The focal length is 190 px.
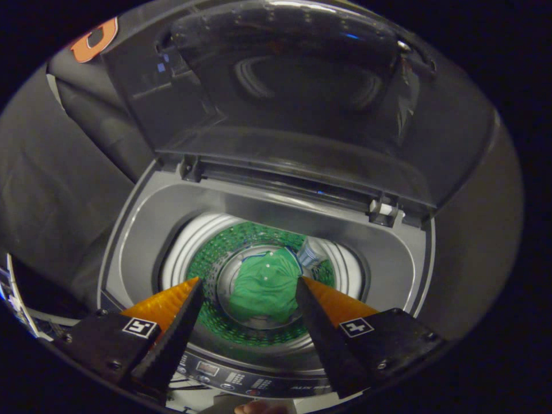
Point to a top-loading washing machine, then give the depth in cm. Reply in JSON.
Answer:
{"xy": [138, 242], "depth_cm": 17.3}

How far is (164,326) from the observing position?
0.207 feet

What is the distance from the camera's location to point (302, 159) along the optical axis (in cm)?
17.5

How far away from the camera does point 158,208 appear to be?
192 millimetres

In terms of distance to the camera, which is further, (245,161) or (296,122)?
(245,161)

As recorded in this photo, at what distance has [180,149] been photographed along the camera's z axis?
192 mm

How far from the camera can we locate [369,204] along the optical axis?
0.164 m

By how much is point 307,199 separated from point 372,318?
0.125 metres

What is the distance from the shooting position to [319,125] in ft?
0.491

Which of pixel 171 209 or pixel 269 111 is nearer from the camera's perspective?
pixel 269 111

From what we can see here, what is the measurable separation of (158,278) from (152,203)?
0.110 m

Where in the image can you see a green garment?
[263, 287]

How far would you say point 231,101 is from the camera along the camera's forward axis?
14.0cm

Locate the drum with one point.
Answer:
[224,259]

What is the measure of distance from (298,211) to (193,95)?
165 mm

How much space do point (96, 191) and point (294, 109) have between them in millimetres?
1010

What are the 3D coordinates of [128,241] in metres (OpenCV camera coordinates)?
(-0.171, 0.047, 0.162)

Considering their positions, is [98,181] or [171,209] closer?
[171,209]

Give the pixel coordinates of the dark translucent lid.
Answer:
(293, 86)

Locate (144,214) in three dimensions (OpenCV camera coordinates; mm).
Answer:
(-156, 9, 181)

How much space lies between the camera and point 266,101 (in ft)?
0.449
